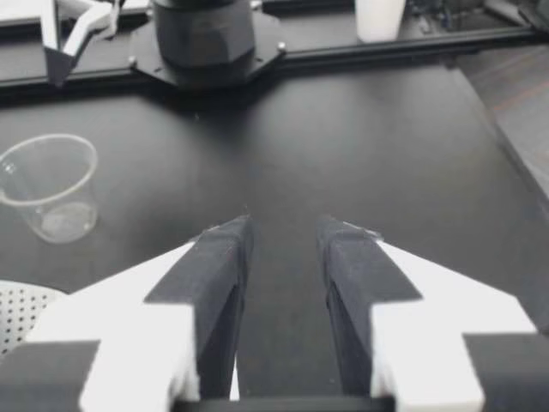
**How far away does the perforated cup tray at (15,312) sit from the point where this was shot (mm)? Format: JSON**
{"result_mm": 417}

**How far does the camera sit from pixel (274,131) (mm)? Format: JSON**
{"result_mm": 602}

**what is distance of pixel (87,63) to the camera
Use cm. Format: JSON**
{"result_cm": 70.2}

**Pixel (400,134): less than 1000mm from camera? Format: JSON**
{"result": true}

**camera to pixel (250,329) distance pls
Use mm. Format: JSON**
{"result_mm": 433}

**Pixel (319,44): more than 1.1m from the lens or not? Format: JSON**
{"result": false}

